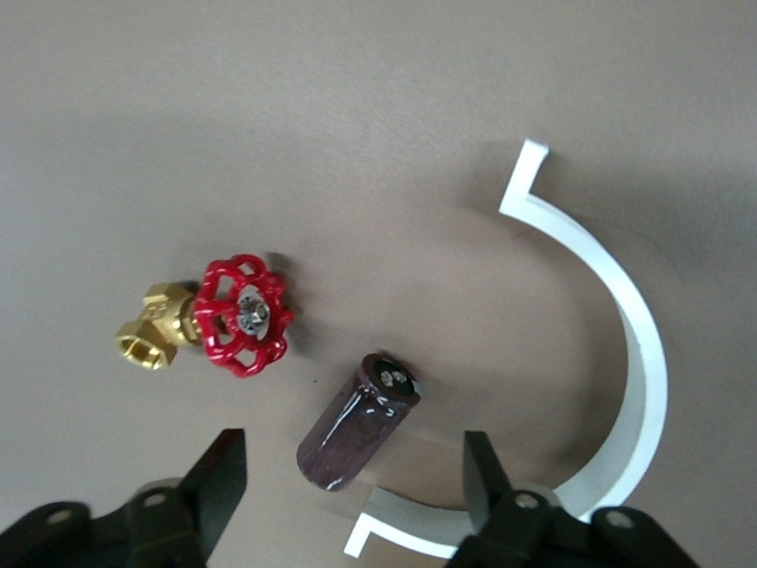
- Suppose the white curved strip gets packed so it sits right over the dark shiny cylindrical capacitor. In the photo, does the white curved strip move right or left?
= left
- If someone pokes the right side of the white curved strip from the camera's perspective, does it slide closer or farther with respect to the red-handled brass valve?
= closer
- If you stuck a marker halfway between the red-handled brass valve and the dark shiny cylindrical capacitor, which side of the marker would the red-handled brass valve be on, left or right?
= left
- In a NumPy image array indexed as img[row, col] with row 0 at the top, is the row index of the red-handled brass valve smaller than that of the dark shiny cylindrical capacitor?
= yes
